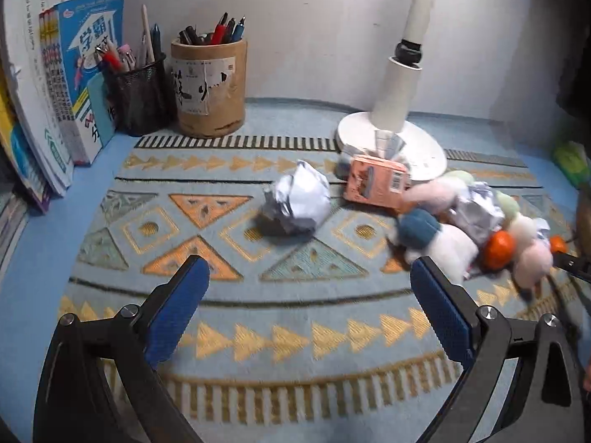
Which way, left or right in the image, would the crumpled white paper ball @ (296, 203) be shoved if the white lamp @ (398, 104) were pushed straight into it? left
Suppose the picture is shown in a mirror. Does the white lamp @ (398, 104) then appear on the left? yes
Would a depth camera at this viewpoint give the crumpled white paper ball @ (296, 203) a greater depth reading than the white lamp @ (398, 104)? no
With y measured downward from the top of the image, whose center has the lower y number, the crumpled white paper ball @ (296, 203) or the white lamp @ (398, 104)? the white lamp
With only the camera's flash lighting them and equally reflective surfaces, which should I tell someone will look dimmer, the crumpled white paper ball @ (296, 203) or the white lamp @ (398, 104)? the white lamp
